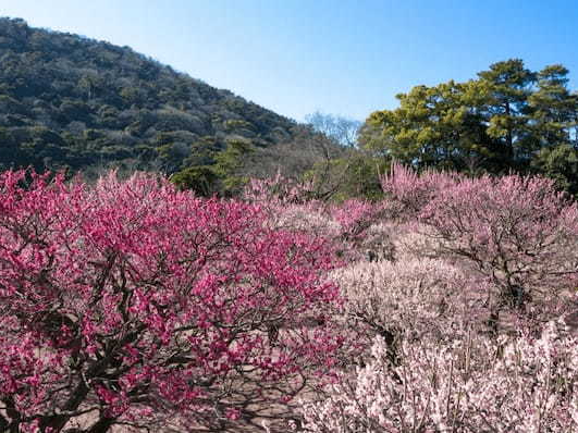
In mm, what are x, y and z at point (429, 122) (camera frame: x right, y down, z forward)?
(9603, -6456, 28338)

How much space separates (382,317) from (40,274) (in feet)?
16.1

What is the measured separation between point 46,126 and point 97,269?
153ft

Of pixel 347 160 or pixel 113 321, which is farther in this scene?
pixel 347 160

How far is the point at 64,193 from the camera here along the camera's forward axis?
4393 mm

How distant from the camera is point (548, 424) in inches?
103

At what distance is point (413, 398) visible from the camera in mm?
2454

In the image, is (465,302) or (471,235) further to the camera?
(471,235)

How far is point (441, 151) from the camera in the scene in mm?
28653

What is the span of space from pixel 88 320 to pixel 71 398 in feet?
3.48

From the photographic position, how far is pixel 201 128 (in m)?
53.8

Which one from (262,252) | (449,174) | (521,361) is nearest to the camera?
(521,361)

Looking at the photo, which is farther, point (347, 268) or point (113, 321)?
point (347, 268)

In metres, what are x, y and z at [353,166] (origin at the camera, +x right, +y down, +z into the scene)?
(3.89, -3.01, 24.97)

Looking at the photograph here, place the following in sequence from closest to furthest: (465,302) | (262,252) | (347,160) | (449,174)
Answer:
(262,252) < (465,302) < (449,174) < (347,160)

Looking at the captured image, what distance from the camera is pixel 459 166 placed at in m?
27.2

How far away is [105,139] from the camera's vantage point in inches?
1708

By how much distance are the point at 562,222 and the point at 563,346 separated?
850 cm

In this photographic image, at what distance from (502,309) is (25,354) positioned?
810 cm

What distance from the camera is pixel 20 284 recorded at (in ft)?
12.3

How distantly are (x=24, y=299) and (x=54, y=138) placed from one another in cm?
4295

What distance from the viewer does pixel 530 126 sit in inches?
1062

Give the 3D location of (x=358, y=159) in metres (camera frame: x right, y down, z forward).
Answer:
(4.31, -3.55, 25.53)
